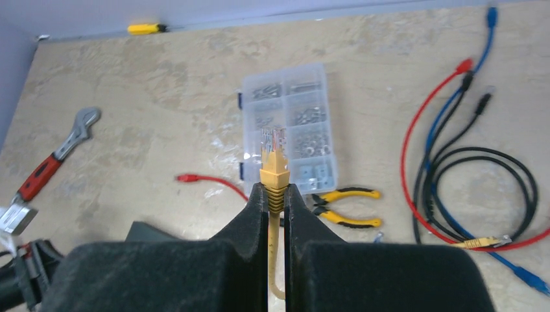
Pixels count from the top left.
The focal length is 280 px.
What's the distance between pixel (464, 234) and pixel (85, 22), in inches? A rough figure will do. Don't use digits.
Thirty-three inches
Please compute the straight-line distance between pixel (79, 98) and pixel (255, 36). Give it in inches. A rough figure will do. Don't use digits.
Sixteen inches
What is the distance between the camera and pixel (305, 52), in inches? A rough figure will do. Don't use digits.
Twenty inches
nearer the camera? pixel (263, 240) or pixel (85, 22)
Pixel (263, 240)
Could you estimate how far pixel (50, 156) is from the camera, in inches? A rough figure will do. Don't use digits.
Twenty-two inches
